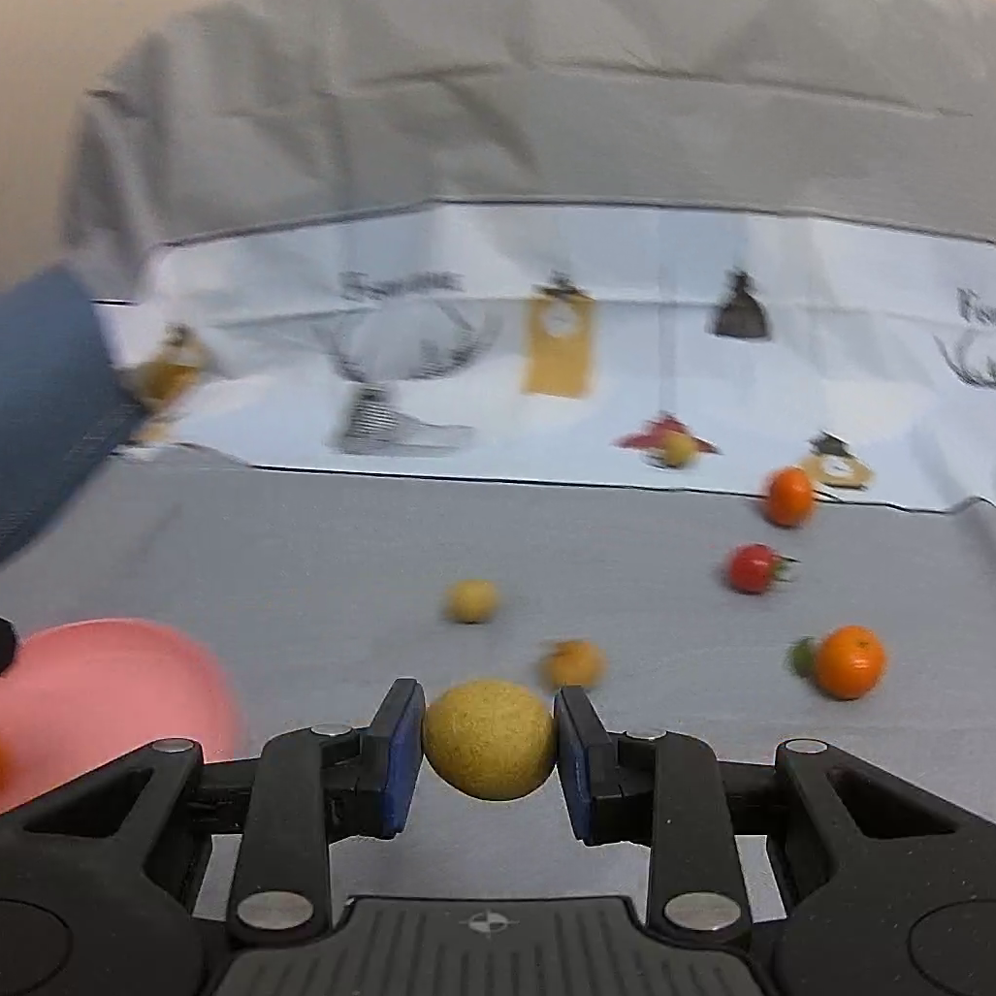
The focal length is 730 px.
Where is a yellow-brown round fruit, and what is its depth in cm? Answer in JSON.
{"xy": [575, 661], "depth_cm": 36.9}
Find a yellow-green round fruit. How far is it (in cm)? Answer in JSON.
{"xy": [489, 736], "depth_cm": 12.3}
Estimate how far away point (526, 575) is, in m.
0.45
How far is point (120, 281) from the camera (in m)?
0.62
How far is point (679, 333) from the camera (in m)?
0.64
